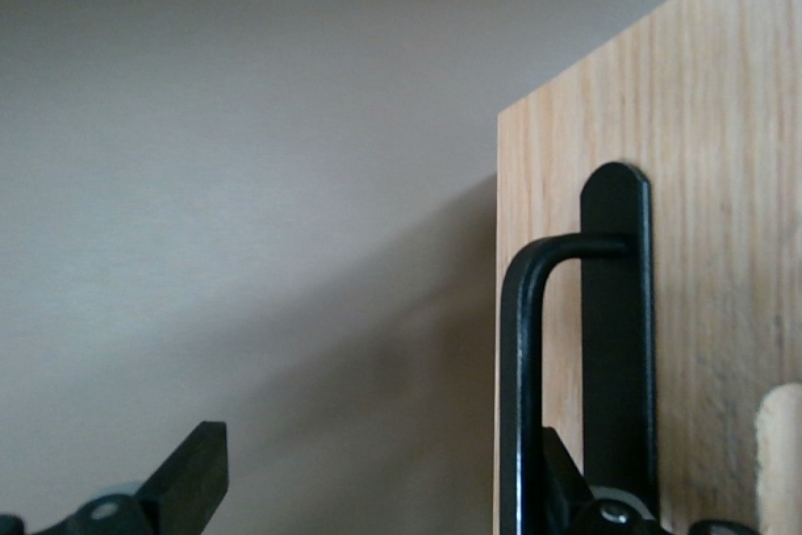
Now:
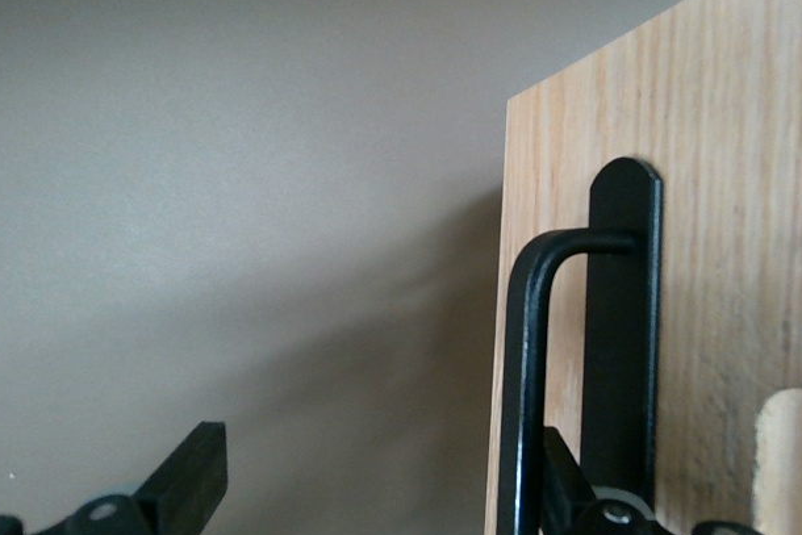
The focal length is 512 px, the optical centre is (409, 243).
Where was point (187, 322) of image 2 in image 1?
[113, 355]
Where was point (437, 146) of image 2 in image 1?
[367, 160]
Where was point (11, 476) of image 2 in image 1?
out of view
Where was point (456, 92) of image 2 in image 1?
[384, 105]
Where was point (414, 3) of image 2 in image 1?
[336, 19]
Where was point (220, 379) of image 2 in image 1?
[150, 411]
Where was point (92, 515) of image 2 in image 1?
on the gripper
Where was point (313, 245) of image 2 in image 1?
[242, 268]
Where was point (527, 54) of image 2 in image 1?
[456, 63]
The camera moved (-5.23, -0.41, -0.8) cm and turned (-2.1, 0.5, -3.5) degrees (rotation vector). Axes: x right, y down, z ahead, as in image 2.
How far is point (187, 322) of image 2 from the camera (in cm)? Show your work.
Same point in image 1: (113, 355)
Lens distortion: small
Corrected for the turn = (113, 355) rotated by (2.1, -0.5, 3.5) degrees = (103, 318)
Parallax in x = 103 − 187 = -84 px
Pixels from centre = 103 − 409 = -306 px
Depth = (focal length × move right − pixels from centre × move ahead) ÷ parallax = (512 × (-5.23) − (-306) × (-0.8)) ÷ (-84) = (-2677.76 − 244.8) ÷ (-84) = -2922.56 ÷ (-84) = 34.8 cm
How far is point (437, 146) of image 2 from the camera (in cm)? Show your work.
Same point in image 1: (367, 160)
Lens distortion: small
Corrected for the turn = (367, 160) rotated by (2.1, -0.5, 3.5) degrees = (368, 138)
Parallax in x = 368 − 437 = -69 px
Pixels from centre = 368 − 409 = -41 px
Depth = (focal length × move right − pixels from centre × move ahead) ÷ parallax = (512 × (-5.23) − (-41) × (-0.8)) ÷ (-69) = (-2677.76 − 32.8) ÷ (-69) = -2710.56 ÷ (-69) = 39.3 cm
